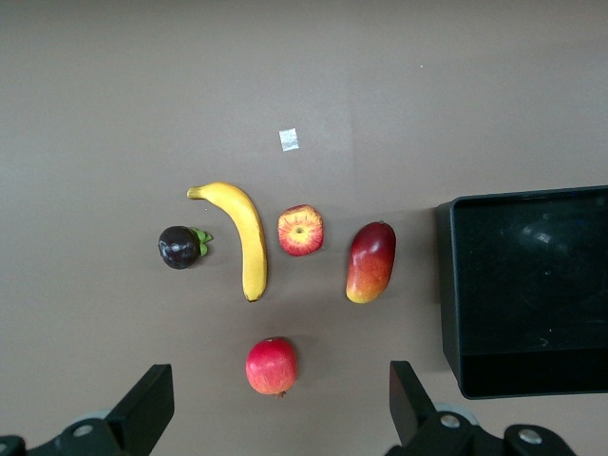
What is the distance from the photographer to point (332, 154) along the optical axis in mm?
542

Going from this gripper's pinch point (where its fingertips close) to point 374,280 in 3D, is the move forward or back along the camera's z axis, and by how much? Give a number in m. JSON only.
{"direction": "forward", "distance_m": 0.347}

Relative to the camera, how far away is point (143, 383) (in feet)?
0.432

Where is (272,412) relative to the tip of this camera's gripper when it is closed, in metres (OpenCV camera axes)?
(-0.047, 0.233, 0.434)

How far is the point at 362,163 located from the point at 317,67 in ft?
0.495

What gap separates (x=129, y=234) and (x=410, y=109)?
1.508 ft

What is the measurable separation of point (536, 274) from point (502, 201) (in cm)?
12.7

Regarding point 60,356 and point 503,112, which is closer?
point 503,112

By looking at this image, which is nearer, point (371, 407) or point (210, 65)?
point (210, 65)

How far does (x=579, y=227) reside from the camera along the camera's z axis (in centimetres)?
55.0

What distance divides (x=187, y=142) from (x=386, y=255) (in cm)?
33.0

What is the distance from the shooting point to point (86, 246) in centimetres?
56.4

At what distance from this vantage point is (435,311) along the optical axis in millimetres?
570

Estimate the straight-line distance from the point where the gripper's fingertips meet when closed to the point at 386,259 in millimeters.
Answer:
364

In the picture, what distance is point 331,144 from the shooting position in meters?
0.540

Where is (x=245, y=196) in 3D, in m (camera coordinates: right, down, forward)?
(-0.089, -0.052, 0.531)

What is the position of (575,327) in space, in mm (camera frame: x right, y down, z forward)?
(419, 149, 569)

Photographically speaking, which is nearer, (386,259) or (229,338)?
(386,259)

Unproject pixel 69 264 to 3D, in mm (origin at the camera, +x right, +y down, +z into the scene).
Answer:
(-369, 50, 568)

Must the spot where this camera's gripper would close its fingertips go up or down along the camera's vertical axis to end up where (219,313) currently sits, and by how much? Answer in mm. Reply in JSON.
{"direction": "down", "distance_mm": 65}

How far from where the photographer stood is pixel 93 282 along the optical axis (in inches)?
22.51

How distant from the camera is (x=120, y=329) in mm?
582

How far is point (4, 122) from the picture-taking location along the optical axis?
53.9 centimetres

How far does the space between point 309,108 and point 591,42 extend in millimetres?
408

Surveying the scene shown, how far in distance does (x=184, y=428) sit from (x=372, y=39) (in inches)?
26.51
